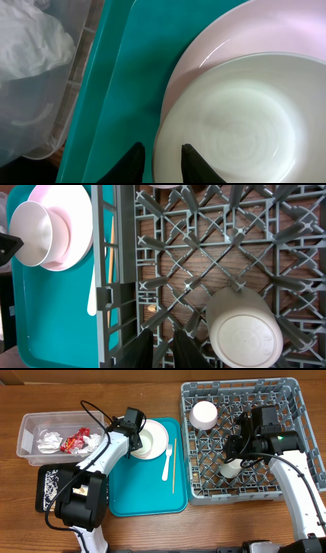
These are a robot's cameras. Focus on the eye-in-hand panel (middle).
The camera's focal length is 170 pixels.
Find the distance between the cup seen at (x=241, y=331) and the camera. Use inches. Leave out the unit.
5.4
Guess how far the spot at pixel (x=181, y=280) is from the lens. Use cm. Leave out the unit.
27.0
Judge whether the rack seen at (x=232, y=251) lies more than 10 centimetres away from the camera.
yes
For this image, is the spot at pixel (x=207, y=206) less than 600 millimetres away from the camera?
yes
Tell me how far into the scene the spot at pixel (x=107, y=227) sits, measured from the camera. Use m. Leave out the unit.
0.311
